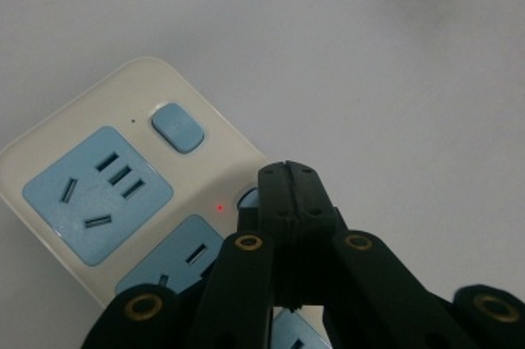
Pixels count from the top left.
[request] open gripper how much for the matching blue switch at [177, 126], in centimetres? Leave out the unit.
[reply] 1.2
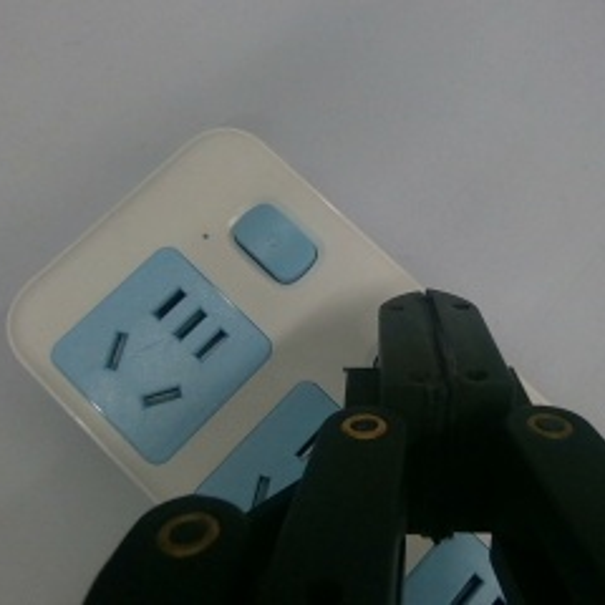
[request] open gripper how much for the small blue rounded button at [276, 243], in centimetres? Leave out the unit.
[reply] 1.2
